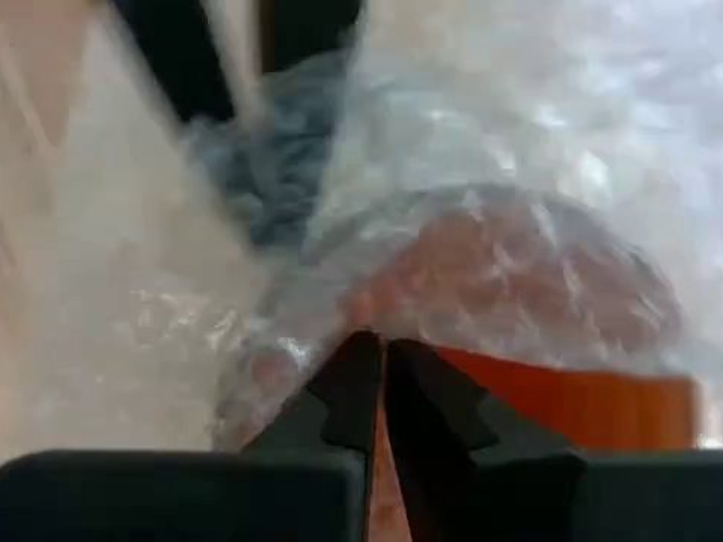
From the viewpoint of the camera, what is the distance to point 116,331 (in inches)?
6.73

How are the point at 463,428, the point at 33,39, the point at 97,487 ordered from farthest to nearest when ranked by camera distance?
the point at 33,39 > the point at 463,428 > the point at 97,487

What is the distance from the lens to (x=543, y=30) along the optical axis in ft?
0.635

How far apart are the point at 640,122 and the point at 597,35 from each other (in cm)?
4.0

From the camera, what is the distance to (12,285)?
0.160 meters

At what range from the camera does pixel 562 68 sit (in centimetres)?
20.0

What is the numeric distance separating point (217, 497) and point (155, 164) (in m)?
0.155

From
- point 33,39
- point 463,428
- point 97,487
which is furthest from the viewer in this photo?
point 33,39

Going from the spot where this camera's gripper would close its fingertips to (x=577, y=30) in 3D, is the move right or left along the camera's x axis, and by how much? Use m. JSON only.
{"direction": "right", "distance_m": 0.079}

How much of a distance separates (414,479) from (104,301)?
134mm

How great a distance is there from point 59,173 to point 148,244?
0.037 m

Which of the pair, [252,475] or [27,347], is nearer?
[252,475]

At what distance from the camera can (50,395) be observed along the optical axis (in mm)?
172

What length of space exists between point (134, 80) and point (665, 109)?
0.208 meters

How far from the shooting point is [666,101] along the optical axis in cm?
20.6

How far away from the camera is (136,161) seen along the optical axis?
166 millimetres

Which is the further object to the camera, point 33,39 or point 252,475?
point 33,39

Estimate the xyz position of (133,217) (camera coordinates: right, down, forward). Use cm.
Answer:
(-7.9, -1.9, 16.7)

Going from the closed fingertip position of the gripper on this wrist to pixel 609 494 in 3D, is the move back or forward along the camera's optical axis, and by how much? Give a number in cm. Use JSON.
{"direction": "back", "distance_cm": 7.3}

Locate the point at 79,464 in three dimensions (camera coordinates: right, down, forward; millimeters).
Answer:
(-20, 14, 33)

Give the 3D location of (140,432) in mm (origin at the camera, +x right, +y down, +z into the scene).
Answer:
(-84, 61, 181)

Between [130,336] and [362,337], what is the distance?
0.113 m

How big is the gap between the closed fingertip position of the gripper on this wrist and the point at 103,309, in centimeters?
11.3

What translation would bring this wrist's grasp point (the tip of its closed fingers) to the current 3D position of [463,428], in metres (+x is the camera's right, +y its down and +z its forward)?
(0.006, 0.001, -0.046)

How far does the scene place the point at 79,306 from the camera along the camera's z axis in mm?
165

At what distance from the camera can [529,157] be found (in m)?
0.202

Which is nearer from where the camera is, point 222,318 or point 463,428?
point 463,428
